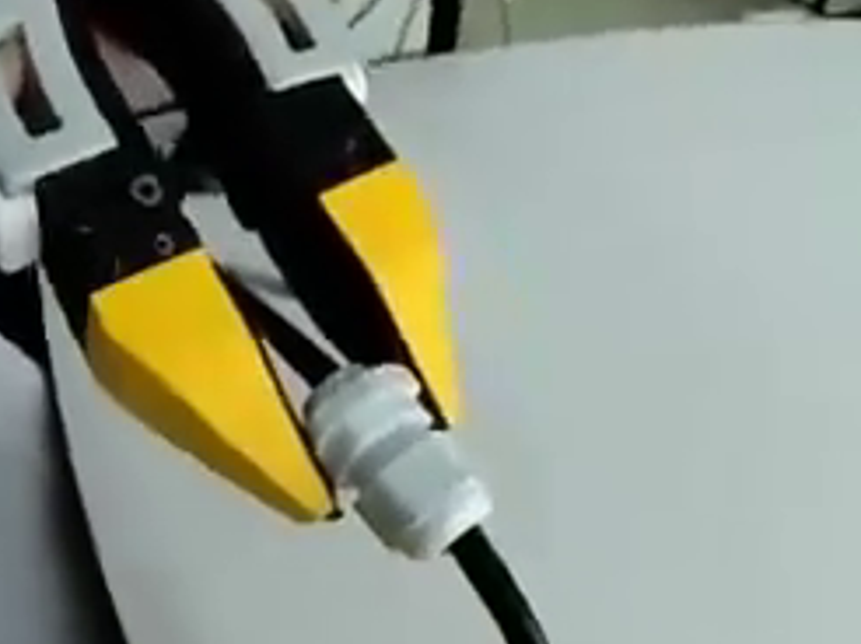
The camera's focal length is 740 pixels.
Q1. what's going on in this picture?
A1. a gripper with yellow and black fingers is at a pale grey cable gland with a black cable running out of it, over a plain light surface.

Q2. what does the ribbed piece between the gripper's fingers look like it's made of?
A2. plastic

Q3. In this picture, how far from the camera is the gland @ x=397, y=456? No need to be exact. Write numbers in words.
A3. Four inches.

